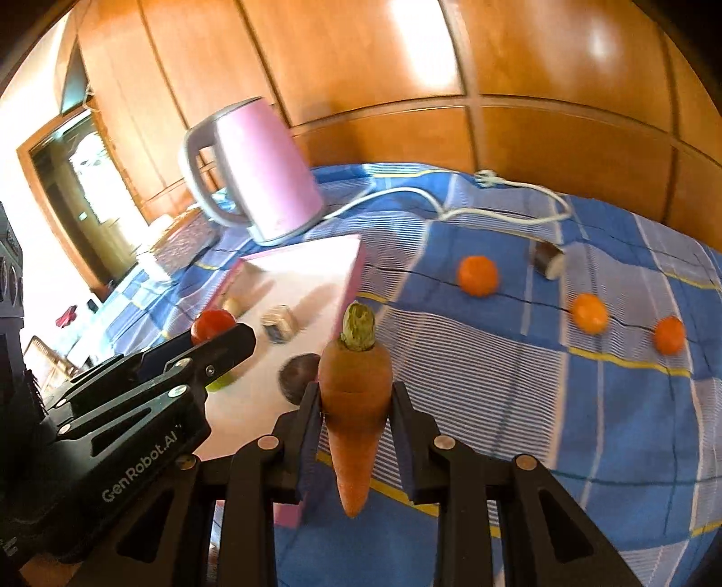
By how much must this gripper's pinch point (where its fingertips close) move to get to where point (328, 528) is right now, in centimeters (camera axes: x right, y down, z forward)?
(-1.8, 10.4, 1.3)

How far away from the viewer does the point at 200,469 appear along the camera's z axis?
6.4 cm

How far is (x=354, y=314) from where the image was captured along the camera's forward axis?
4.26 inches

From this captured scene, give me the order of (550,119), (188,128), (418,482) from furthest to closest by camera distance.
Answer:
(188,128)
(550,119)
(418,482)

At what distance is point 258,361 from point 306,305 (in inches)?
3.15

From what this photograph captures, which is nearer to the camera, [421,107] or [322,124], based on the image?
[421,107]

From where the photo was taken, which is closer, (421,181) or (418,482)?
(418,482)

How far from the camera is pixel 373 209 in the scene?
403 millimetres

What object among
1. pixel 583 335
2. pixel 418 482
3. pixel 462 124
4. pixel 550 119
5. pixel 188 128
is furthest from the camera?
pixel 188 128

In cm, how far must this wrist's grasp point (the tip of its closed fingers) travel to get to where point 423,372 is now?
9.9

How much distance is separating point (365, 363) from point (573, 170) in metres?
0.480

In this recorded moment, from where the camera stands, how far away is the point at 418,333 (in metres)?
0.240

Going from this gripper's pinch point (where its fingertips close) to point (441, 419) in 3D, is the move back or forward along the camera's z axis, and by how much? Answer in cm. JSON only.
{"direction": "forward", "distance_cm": 5.1}

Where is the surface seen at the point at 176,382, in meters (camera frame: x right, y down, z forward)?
(-0.066, 0.025, 0.086)

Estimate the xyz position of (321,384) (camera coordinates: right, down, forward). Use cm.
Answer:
(-1.4, 2.8, 11.1)

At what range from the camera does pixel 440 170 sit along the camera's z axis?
0.419 m

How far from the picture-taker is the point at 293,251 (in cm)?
34.8

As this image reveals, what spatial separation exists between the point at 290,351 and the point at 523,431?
211mm

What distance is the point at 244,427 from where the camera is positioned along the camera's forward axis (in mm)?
211

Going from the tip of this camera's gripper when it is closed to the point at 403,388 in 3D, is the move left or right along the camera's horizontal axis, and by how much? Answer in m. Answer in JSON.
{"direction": "right", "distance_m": 0.019}

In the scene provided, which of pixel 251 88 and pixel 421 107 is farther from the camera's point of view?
pixel 251 88

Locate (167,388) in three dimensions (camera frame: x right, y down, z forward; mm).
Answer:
(-69, 27, 83)

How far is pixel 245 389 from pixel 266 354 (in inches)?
1.62

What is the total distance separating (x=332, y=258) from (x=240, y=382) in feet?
0.594

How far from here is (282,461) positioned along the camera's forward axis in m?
0.073

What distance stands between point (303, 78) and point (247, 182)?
0.278m

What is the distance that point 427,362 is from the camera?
21.7cm
